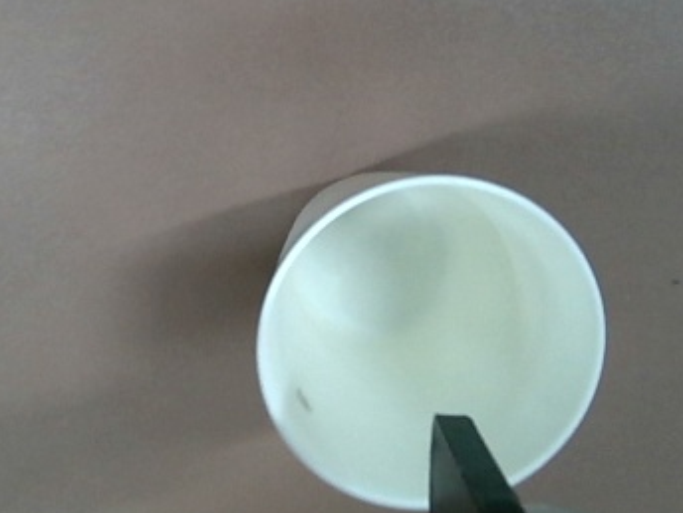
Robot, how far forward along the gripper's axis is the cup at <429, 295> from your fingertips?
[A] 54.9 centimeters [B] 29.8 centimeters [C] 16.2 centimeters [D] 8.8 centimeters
D
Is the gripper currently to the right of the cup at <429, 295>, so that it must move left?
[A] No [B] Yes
A
